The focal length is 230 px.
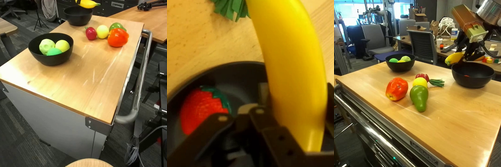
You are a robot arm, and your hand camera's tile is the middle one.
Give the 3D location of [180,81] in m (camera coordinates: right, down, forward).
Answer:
(-0.068, -0.002, 0.232)

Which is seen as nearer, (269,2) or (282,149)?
(282,149)

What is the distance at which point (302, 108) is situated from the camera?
0.447 ft

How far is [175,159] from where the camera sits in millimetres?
89

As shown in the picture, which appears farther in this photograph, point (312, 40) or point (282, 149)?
point (312, 40)

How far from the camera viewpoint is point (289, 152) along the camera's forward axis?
3.36 inches

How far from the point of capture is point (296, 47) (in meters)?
0.130

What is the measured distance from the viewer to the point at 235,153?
11.7 cm

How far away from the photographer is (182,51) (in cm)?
22.9

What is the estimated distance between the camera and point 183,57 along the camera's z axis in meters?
0.230

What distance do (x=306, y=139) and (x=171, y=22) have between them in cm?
16.2

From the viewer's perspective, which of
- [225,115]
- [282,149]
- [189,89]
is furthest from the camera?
[189,89]

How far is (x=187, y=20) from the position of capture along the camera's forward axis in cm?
22.7

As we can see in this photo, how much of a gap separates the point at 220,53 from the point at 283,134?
0.546ft

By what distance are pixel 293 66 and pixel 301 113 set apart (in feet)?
0.096

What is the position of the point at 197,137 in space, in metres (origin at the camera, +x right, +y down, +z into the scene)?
(-0.023, 0.024, 0.103)

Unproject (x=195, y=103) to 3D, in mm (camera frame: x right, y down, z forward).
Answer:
(-49, 19, 212)

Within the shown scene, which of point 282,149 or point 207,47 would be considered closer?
point 282,149

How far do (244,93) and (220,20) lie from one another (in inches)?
3.12

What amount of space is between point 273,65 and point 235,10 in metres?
0.101

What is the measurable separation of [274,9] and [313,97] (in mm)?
55

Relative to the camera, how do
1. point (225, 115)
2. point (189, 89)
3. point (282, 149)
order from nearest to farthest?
point (282, 149) → point (225, 115) → point (189, 89)

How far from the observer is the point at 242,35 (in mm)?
254
